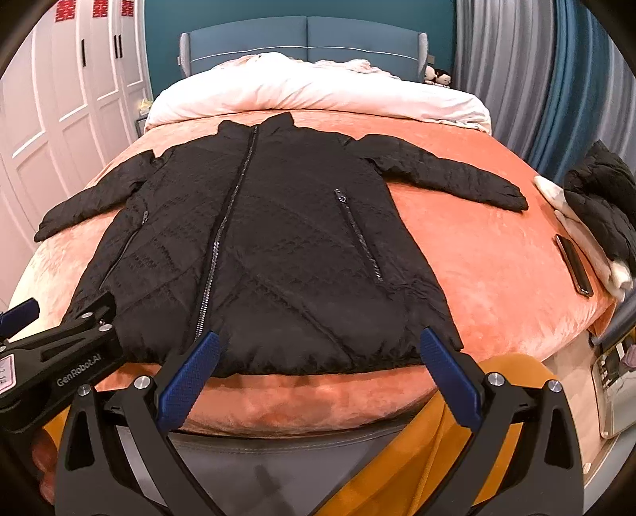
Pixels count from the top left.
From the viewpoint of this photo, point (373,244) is 10.5 inches away.
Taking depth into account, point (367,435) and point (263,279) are 7.0 inches apart.
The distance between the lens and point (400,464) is 5.5 inches.
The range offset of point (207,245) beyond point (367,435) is 3.9 inches.
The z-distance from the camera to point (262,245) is 10.6 inches.
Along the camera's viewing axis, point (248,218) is 12.0 inches out.
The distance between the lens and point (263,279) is 9.2 inches.
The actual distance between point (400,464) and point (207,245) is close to 11.9 inches.
